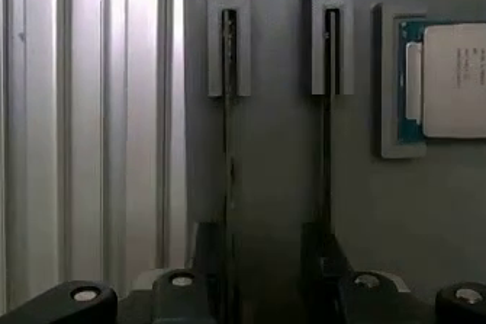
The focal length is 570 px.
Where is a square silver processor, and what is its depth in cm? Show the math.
Location: (472, 60)
Endpoints: (474, 23), (474, 137)
Size in the image = 137 − 23 = 114 px
True size ≈ 4.2 cm
Distance = focal length × true size / size in the image = 570 × 4.2 / 114 = 21.0 cm
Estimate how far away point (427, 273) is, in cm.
22.8
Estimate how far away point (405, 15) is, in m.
0.212
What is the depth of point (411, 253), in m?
0.227
